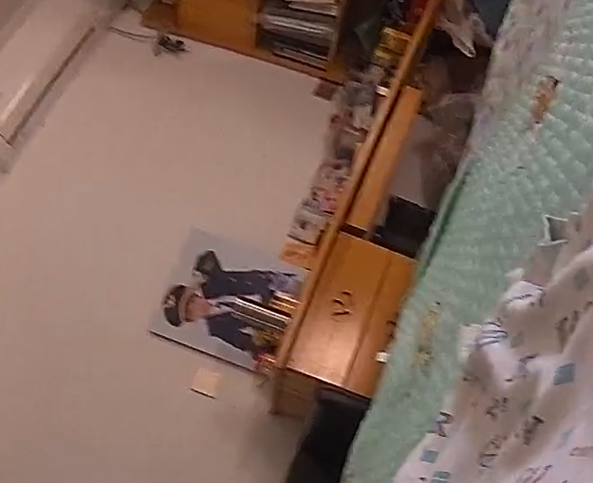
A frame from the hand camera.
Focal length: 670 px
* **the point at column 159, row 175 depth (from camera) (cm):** 256.3
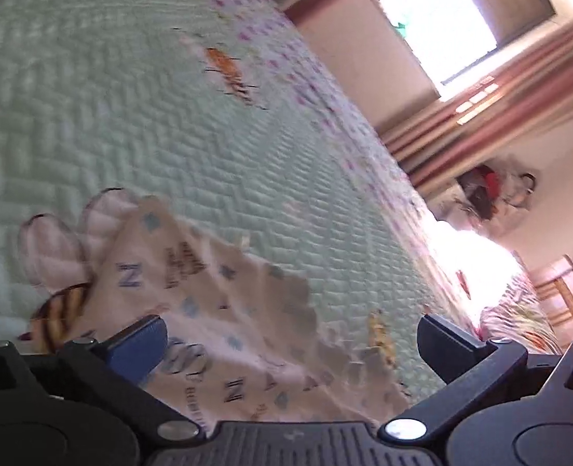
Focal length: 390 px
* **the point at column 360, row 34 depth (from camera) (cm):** 202.0
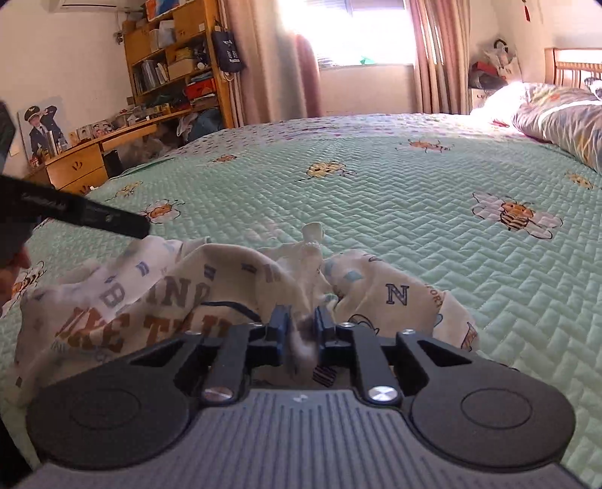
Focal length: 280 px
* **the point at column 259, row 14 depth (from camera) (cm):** 179.3
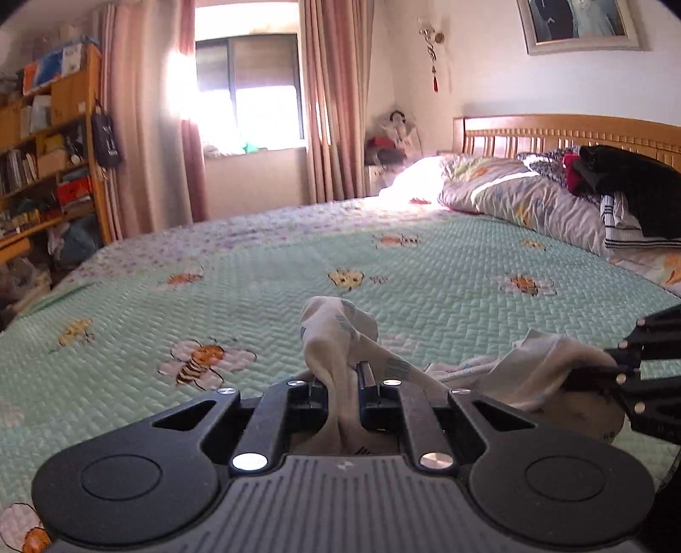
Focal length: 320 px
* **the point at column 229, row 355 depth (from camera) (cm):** 39.8
